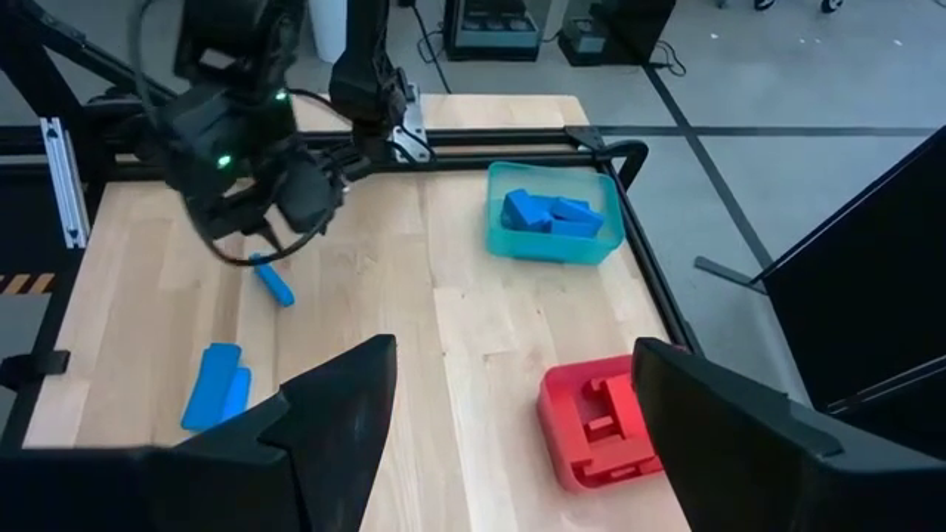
In gripper coordinates, the vertical delta from the gripper's pointing axis to the red block @ (602, 452) is 0.291 metres down.
Lining my fingers up with the red block @ (602, 452) takes a sideways move of 0.118 metres right.
The depth of the red block @ (602, 452) is 0.488 metres.
